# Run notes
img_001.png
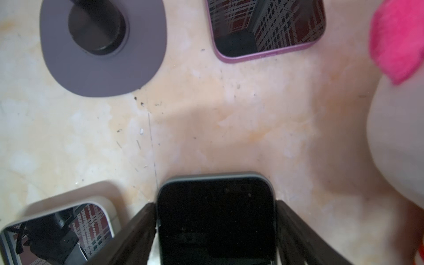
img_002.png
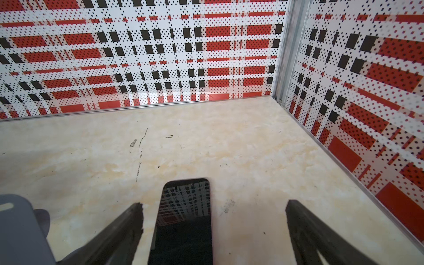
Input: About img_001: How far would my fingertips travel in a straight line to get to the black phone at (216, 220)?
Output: 0.4 cm
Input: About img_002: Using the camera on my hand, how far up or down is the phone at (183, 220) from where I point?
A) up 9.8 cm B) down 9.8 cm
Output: B
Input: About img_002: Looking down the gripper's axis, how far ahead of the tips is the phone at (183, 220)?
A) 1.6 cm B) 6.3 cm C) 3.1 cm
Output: B
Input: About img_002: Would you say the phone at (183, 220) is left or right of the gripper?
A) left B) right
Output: A
